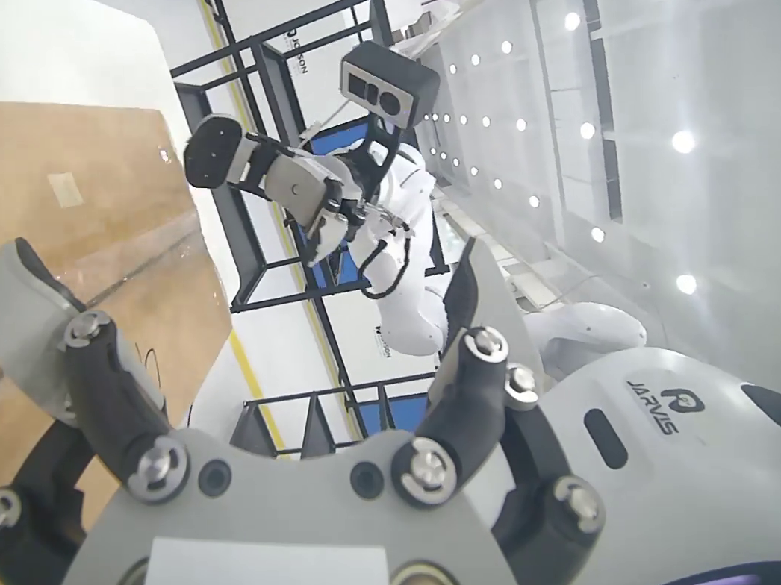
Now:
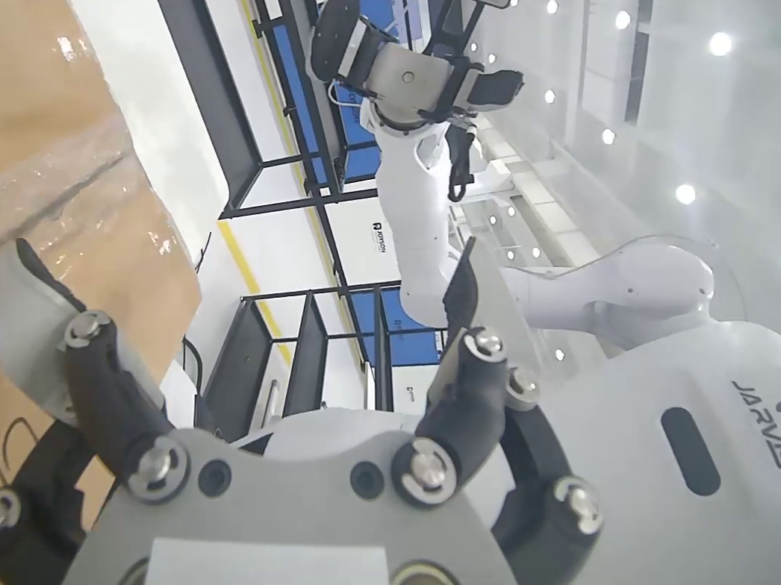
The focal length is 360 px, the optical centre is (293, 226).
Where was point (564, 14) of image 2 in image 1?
[534, 130]
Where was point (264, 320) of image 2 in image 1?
[268, 428]
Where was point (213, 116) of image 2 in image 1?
[226, 222]
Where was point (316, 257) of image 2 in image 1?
[322, 362]
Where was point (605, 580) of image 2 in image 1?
hidden
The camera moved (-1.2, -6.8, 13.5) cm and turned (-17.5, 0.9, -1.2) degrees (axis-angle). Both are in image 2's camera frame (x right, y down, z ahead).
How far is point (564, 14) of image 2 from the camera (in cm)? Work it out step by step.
Same point in image 1: (534, 130)
Lens distortion: too large to triangulate
Estimated depth ≈ 416.9 cm
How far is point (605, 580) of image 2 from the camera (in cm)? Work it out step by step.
Same point in image 1: hidden, so can't triangulate
Estimated depth ≈ 23.9 cm
